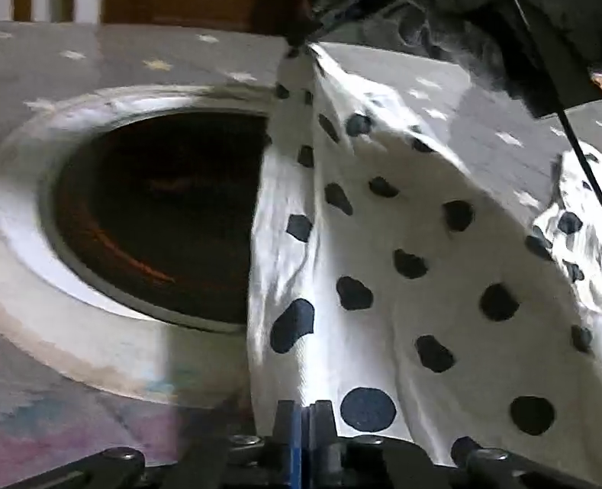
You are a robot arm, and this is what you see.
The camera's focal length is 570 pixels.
The surface at (461, 111) vs the surface at (245, 107): is the first one nearer the camera? Yes or no? Answer: No
Please tell me the depth of the surface at (193, 86) as seen from the camera. Tell me briefly. Answer: Looks like 0.455 meters.
Is the surface at (104, 383) nearer to the camera than the surface at (91, 313), or the other way round? Tell me briefly. Answer: The surface at (104, 383), by the look of it.
What depth would a depth sensor at the camera report for the surface at (163, 412)? Tell me briefly. Answer: I'd say 0.198 meters.
The surface at (216, 53) is how far from the camera? Tell me briefly. Answer: About 0.532 meters from the camera.
Give me the direct distance from the surface at (216, 53) to the surface at (461, 111). Tell me briefly. Answer: 0.246 meters or so.
